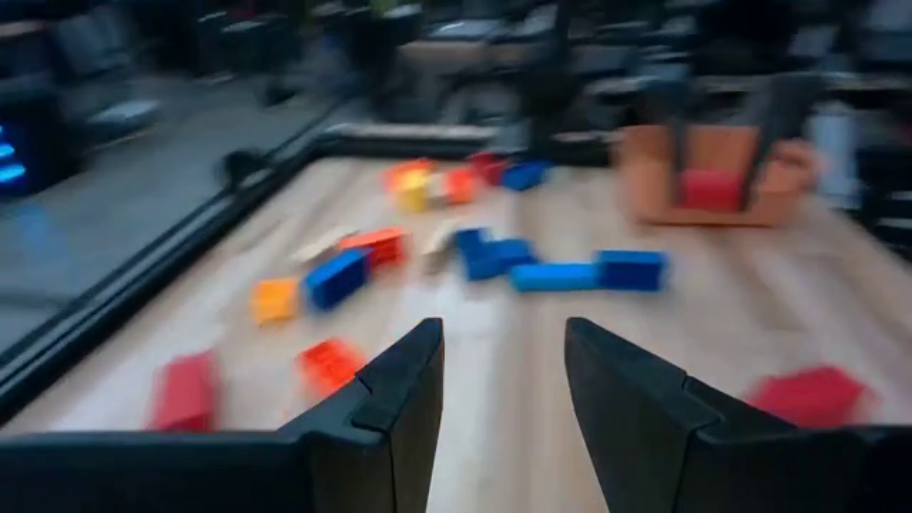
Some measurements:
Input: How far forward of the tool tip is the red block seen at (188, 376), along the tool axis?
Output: roughly 0.165m
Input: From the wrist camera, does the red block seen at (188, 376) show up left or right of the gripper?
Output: left
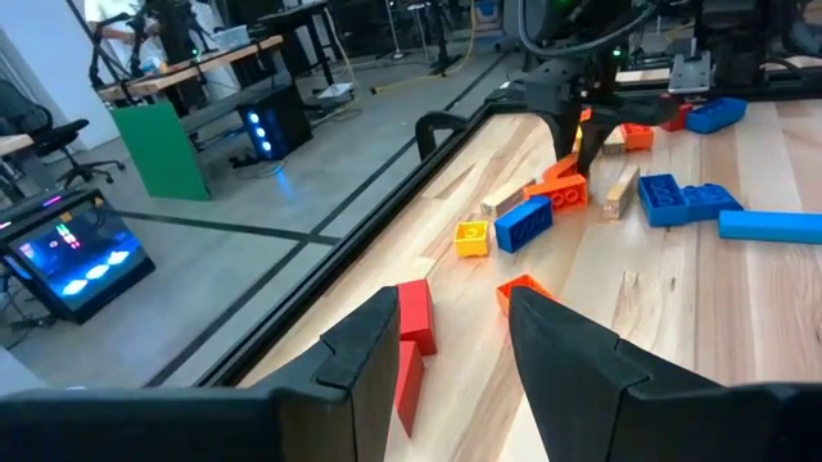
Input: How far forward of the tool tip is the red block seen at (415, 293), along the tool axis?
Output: roughly 0.226m
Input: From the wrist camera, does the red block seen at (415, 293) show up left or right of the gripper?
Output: left
